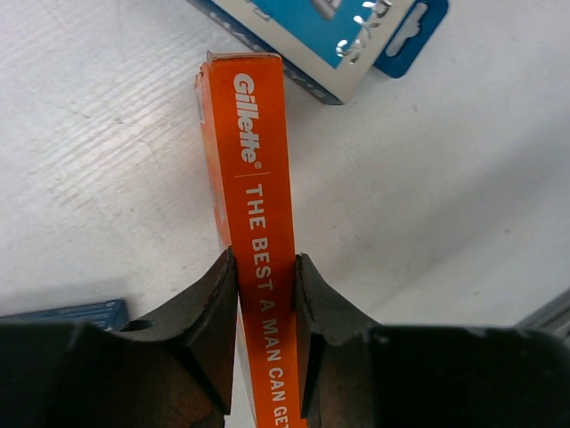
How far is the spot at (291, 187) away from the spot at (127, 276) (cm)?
12.3 cm
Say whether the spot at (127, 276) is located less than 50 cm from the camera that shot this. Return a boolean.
true
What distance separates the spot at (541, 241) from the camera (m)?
0.294 m
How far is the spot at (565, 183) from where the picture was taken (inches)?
11.0 in
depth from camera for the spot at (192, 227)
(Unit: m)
0.228 m
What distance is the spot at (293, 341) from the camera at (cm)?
14.5 cm
